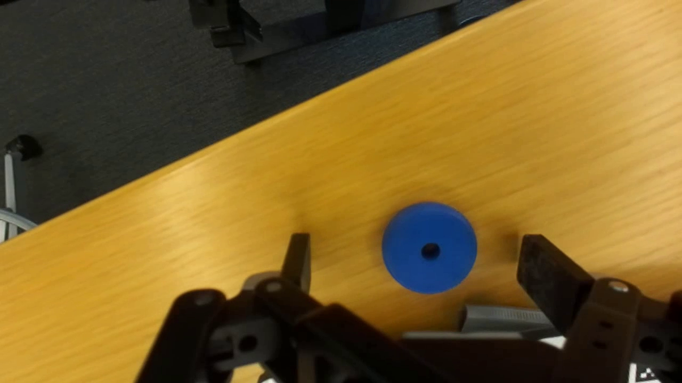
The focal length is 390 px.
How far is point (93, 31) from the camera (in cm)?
110.7
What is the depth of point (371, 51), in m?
1.088
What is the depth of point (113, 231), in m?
0.163
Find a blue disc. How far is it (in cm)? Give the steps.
Pixel: (429, 237)
Endpoints: (382, 247), (476, 247)
Span in pixels = 476 − 382 = 94 px
True span ≈ 3.5 cm
Depth = focal length × true span ÷ span in pixels = 390 × 3.5 ÷ 94 = 14.5 cm
